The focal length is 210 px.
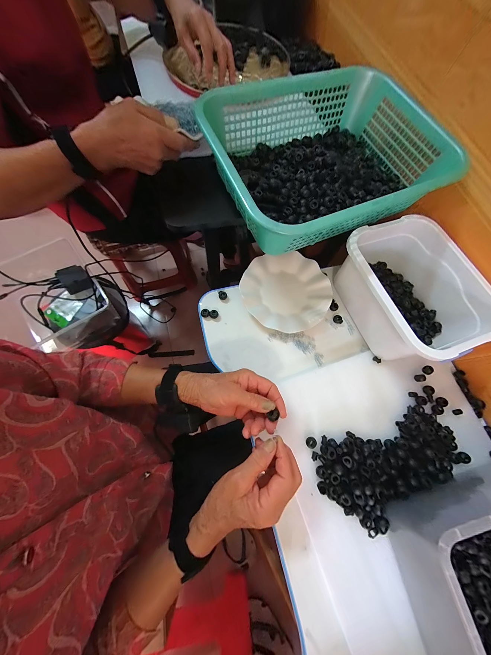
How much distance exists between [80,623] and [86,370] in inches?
10.26

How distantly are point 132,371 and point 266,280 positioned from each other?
1.014 ft

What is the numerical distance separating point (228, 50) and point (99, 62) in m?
1.210

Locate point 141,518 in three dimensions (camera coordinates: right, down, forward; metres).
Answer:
(-0.160, 0.293, 0.327)

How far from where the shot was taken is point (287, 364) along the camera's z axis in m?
0.414

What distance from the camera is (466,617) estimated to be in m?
0.199

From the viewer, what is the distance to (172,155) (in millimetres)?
359

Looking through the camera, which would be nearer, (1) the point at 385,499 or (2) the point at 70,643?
(2) the point at 70,643

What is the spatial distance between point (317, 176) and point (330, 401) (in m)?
0.404

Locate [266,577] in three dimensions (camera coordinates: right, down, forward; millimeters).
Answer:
(79, 938, 797)

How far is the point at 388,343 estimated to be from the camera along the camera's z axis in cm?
41.1

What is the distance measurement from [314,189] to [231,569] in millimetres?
1227

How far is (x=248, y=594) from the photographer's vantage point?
30.82 inches

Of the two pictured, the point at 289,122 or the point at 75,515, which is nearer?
the point at 75,515

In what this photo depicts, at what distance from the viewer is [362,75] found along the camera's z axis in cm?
39.4

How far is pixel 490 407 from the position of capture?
39.7 centimetres

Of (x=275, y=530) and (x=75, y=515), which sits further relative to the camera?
(x=275, y=530)

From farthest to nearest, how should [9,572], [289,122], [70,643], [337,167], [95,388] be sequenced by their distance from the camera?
[289,122] → [337,167] → [95,388] → [70,643] → [9,572]

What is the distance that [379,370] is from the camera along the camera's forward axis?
41.4 cm

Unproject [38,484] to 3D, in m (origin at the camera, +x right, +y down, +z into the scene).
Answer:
(-0.190, 0.144, 0.195)

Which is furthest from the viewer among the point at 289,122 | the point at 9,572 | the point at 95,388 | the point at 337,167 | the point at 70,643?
the point at 289,122

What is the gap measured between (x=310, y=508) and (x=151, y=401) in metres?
0.308

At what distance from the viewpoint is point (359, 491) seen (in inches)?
12.70
